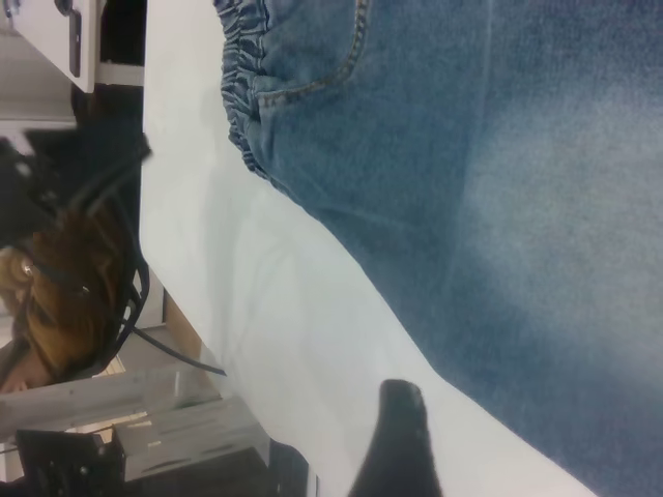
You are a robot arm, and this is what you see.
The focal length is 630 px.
Q: Give me the depth of the spot at pixel [280, 213]. Tell me briefly.
A: 52.0 cm or so.
Q: which one is more distant the spot at pixel [209, 196] or the spot at pixel [449, 285]
Tell me briefly.
A: The spot at pixel [209, 196].
Q: Depth estimate for the spot at pixel [355, 455], please. Tell me briefly.
A: Approximately 44.3 cm.
Q: How far does the camera sit from the spot at pixel [294, 419]? Tell me briefly.
A: Close to 52.2 cm.
Q: How far into the scene is the spot at pixel [344, 284], counting from the camera? Tell me briefly.
A: About 44.2 cm from the camera.
